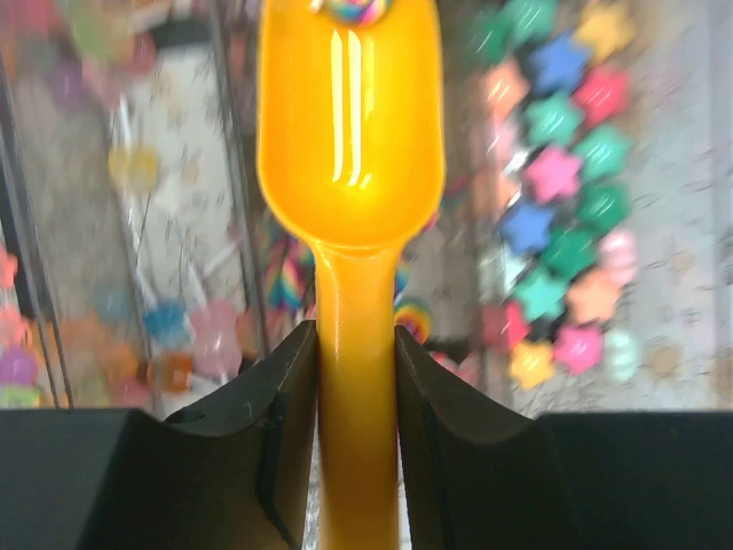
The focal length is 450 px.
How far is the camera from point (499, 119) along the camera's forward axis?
0.205 metres

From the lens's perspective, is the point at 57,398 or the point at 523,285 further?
the point at 57,398

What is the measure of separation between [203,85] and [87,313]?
0.128 m

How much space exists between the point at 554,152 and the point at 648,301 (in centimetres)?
8.5

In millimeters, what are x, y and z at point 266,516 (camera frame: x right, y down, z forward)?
(-14, 37, 70)

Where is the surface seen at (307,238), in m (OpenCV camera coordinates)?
(-0.015, -0.012, 0.133)

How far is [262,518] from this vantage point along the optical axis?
0.223 feet

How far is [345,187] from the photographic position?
0.152 metres

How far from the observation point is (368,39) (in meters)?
0.157

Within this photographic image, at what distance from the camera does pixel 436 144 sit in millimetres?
149

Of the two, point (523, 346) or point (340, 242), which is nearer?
point (340, 242)

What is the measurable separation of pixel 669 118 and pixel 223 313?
0.750 feet

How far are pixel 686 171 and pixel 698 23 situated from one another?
0.208ft

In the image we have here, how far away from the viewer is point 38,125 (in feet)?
0.710

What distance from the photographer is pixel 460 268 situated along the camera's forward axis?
0.216 metres

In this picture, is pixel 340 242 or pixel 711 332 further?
pixel 711 332

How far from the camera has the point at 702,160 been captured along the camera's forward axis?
8.04 inches

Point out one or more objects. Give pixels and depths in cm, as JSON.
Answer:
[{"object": "orange scoop", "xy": [349, 126], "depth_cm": 15.6}]
